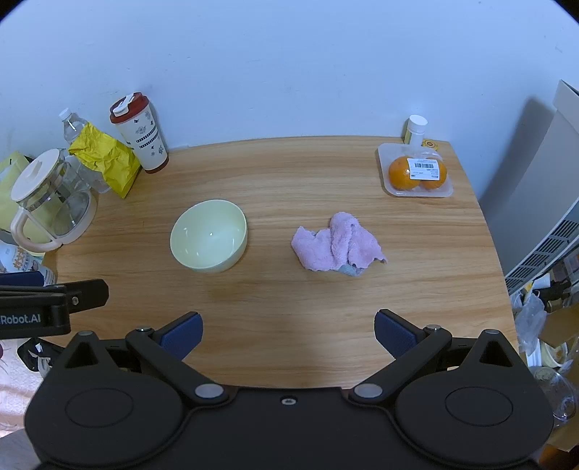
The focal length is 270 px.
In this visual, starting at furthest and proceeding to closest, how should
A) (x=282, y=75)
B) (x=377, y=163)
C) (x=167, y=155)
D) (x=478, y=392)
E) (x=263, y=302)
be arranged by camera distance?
(x=167, y=155) > (x=377, y=163) > (x=282, y=75) > (x=263, y=302) > (x=478, y=392)

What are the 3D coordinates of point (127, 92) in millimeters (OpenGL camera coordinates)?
(-336, 339, -423)

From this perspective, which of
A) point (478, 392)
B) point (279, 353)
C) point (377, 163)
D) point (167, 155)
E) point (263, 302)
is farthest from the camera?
point (167, 155)

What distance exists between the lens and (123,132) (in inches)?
16.97

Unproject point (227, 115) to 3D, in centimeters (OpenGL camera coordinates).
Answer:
(-12.5, 28.7, -50.4)

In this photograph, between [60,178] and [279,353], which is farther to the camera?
[60,178]

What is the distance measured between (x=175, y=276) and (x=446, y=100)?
0.617 meters

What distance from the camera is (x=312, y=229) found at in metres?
0.427

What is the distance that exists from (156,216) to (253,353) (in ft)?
1.061

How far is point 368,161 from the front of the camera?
19.47 inches

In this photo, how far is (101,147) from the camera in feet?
1.476

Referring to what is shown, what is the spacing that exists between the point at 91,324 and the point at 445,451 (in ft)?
1.698

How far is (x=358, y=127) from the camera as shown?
1.705 feet

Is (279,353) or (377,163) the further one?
(377,163)

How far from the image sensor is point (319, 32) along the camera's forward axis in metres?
0.339

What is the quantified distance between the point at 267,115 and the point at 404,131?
297mm

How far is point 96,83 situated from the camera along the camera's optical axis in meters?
0.383

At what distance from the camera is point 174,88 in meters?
0.435

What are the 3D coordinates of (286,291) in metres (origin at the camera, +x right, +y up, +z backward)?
(-0.001, -0.054, -0.379)

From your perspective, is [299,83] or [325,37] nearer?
[325,37]

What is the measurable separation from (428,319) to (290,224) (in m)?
0.258

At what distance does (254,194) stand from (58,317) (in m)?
0.407

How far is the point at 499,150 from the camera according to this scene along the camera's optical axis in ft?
1.623
